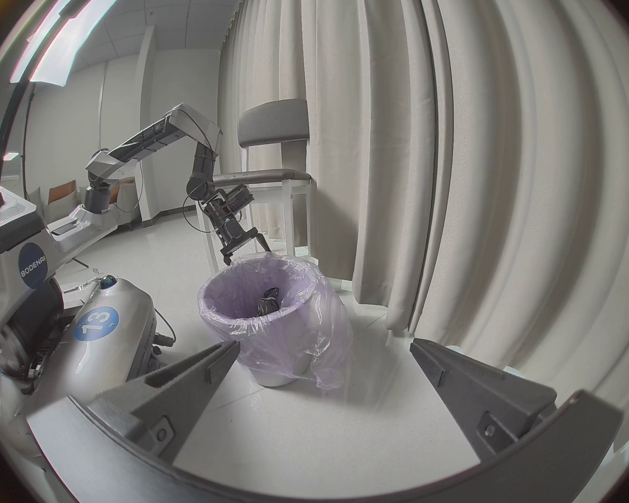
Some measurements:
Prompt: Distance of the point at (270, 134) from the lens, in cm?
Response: ~77.2 centimeters

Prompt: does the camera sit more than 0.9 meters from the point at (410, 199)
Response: No

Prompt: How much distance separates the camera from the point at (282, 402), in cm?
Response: ~33.8 centimeters

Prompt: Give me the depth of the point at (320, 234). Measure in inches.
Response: ~28.1 inches

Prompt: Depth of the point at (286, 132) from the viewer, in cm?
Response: ~76.1 centimeters

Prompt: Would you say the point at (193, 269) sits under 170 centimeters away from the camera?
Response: Yes

